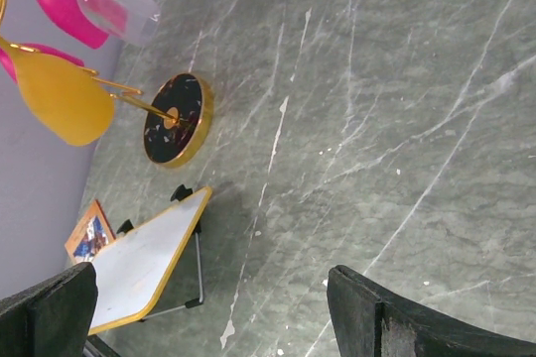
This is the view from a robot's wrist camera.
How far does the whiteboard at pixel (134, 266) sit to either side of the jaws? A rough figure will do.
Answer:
11 centimetres to the left
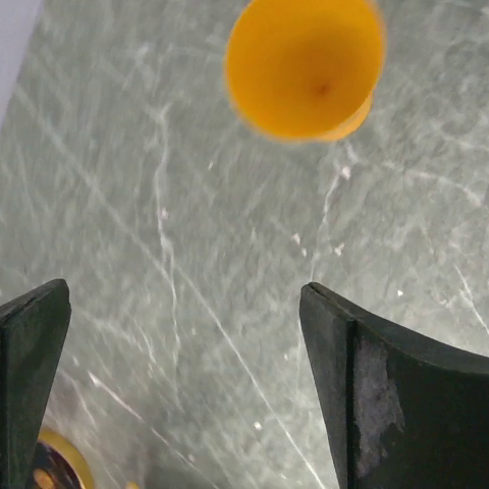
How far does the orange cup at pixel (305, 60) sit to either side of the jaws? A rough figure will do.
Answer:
6 centimetres to the right
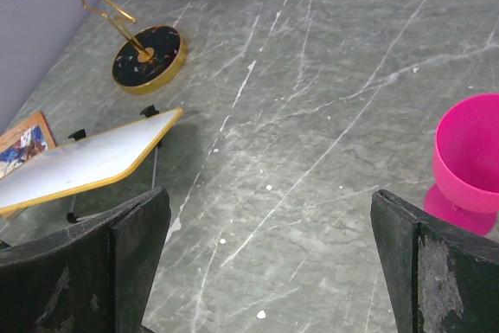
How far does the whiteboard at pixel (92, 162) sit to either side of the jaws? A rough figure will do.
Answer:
25 centimetres to the left
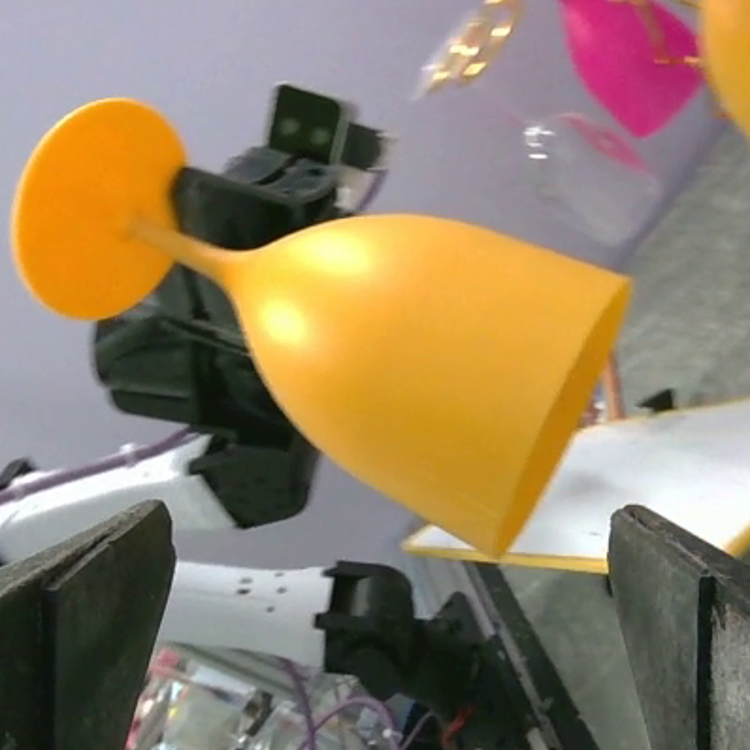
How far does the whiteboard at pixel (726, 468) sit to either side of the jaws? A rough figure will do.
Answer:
17 centimetres to the right
